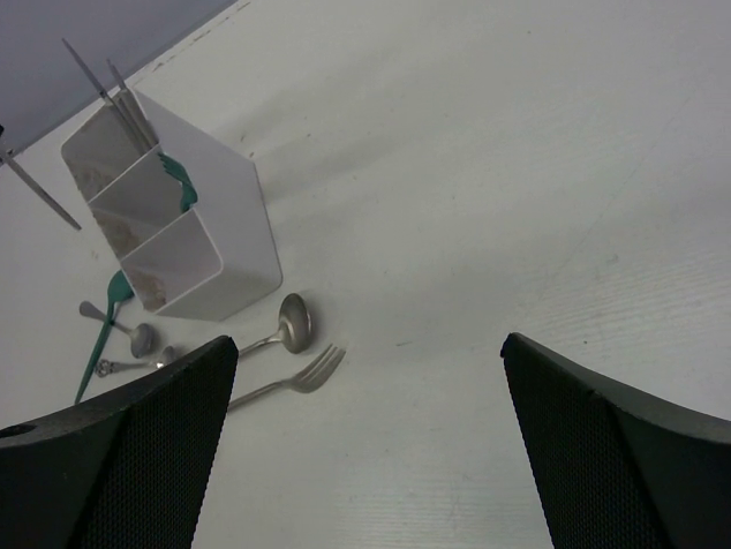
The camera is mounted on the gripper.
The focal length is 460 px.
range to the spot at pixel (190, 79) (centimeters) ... 53.9
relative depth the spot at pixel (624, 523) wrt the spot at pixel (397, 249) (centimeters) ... -27.6
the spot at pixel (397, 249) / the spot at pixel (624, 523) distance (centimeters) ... 28.4
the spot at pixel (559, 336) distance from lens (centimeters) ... 28.3
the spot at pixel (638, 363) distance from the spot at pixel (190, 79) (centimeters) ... 54.1
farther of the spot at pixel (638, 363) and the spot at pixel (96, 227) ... spot at pixel (96, 227)
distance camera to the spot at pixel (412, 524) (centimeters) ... 30.5
